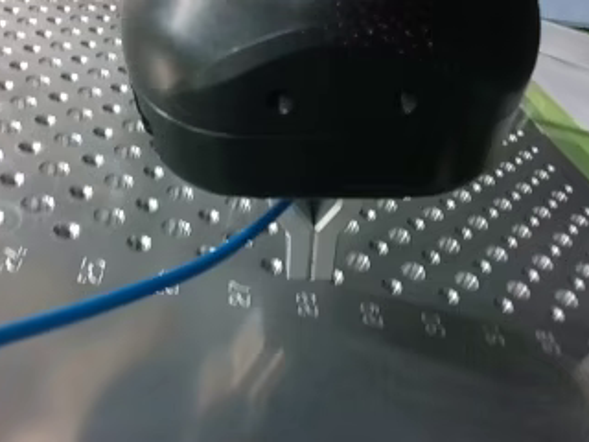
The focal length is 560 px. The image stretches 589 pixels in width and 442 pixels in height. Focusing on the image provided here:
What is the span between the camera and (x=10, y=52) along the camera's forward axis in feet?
0.770

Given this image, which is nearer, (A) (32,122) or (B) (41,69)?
(A) (32,122)

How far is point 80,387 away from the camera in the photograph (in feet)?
0.384

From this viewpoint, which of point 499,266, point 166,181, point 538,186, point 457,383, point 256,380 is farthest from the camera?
point 538,186

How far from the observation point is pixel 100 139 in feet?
0.654

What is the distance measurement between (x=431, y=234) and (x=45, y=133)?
144 mm

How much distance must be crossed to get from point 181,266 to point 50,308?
3.7cm

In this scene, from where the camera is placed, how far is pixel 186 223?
17.4 centimetres

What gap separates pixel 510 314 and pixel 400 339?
0.049 meters

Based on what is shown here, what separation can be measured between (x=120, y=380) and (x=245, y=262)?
57 millimetres

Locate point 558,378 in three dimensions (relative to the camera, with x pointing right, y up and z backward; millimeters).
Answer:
(78, -47, -168)

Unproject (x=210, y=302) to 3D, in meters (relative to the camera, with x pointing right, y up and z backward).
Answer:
(-0.023, -0.022, -0.150)

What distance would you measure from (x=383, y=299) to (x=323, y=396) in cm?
4.7

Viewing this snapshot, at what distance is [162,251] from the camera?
16.0 cm

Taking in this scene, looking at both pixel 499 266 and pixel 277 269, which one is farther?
pixel 499 266

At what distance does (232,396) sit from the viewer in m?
0.127

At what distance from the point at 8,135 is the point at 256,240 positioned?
9.1 cm

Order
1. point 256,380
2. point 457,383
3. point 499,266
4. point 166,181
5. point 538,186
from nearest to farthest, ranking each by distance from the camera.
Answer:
point 256,380, point 457,383, point 166,181, point 499,266, point 538,186

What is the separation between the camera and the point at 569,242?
0.799 ft

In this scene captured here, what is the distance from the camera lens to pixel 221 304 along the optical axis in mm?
150

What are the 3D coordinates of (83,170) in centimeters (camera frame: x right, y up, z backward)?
(-6.9, 1.7, -18.1)

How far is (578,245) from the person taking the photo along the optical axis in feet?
0.794

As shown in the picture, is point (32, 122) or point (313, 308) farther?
point (32, 122)
